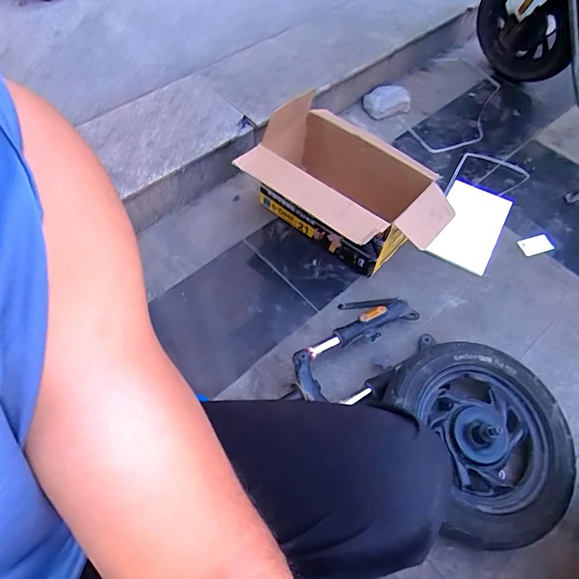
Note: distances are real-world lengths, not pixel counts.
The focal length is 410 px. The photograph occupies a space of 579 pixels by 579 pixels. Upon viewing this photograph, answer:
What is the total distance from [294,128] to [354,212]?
38.4 centimetres

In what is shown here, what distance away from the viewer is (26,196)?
0.542 feet

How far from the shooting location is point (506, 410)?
853 millimetres

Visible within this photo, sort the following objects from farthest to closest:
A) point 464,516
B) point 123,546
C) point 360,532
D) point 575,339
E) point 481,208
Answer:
point 481,208, point 575,339, point 464,516, point 360,532, point 123,546

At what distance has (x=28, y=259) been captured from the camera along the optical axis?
16.6 centimetres

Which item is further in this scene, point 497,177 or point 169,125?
point 497,177

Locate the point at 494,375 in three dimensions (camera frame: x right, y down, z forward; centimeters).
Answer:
(42.6, 17.9, 85.9)

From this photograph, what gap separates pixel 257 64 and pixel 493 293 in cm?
94.7

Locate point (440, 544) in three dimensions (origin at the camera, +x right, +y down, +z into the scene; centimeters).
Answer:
(28.3, 47.9, 77.5)

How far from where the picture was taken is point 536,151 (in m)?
1.501

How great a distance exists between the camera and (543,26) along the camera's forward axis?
5.315ft

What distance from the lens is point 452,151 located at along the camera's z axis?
1358 millimetres

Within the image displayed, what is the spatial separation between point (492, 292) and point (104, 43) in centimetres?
140.0

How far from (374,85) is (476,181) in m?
0.502

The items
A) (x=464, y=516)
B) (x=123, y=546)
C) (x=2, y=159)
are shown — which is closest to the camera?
(x=2, y=159)

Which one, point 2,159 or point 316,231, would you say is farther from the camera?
point 316,231

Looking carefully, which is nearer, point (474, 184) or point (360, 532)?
point (360, 532)

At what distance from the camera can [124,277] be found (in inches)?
8.35

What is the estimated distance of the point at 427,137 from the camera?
1.397 metres

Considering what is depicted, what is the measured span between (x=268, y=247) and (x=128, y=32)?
0.919m

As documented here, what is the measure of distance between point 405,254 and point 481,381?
39.9 cm

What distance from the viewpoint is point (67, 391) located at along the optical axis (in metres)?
0.183

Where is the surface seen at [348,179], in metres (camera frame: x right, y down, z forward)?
(0.178, -0.333, 1.250)
